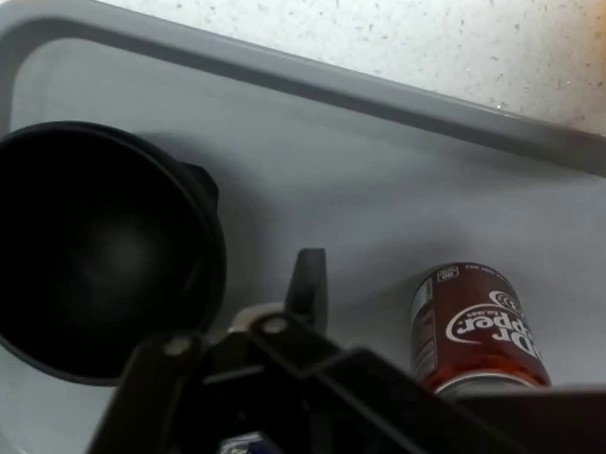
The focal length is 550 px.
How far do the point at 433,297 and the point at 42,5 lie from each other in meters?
0.229

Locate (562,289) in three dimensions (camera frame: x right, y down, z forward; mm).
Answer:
(138, 33, 281)

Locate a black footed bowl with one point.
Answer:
(87, 258)

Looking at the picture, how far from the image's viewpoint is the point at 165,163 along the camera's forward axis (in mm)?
235

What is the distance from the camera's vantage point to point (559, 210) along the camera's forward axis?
268 mm

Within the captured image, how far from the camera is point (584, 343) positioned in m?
0.288

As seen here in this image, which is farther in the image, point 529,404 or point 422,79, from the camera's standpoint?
point 422,79

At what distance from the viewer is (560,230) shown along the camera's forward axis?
0.891ft

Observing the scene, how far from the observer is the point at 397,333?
0.307 metres

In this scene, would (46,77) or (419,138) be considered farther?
(46,77)

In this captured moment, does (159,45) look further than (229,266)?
No

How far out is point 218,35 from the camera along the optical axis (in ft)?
0.863

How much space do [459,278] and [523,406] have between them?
183 mm

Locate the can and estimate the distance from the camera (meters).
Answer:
(476, 325), 0.220 meters

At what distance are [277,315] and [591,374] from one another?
249mm

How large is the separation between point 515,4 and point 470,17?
2.2 cm

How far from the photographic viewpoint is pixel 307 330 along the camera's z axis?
4.40 inches

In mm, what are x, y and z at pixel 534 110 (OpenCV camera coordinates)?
(113, -57, 258)

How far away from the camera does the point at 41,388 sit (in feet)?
1.188
